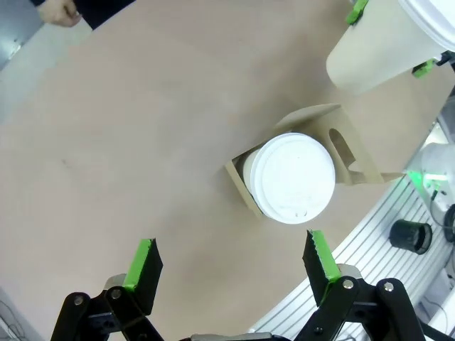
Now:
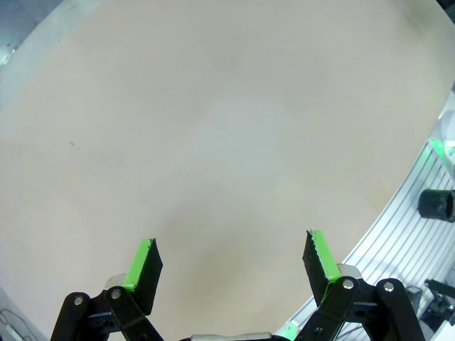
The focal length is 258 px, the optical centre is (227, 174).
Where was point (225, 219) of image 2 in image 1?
[192, 240]
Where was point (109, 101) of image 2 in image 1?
[98, 126]
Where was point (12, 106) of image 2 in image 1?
[13, 119]
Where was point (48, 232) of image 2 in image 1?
[40, 236]
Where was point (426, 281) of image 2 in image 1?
hidden
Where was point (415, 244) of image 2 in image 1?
[384, 271]
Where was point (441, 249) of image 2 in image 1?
[412, 277]
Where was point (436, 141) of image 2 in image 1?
[414, 173]
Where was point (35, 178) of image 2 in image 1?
[31, 187]
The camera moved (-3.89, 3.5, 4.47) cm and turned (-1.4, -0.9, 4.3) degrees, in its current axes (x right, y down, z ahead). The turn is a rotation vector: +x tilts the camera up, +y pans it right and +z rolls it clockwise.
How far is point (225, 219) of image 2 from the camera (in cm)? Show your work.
Same point in image 1: (192, 240)
Lens distortion: small
Corrected for the turn = (192, 240) rotated by (1.4, 0.9, -4.3) degrees = (201, 235)
Parallax in x = 201 - 225 = -24 px
Pixels from centre = 201 - 227 = -26 px
Depth = (focal length * move right - pixels from centre * move ahead) / parallax = (258 * (-3.89) - (-26) * 4.47) / (-24) = (-1003.62 - (-116.22)) / (-24) = -887.4 / (-24) = 37.0 cm
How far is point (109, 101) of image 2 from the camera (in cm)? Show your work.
Same point in image 1: (98, 126)
Lens distortion: too large to triangulate
Estimated depth ~ 34.9 cm
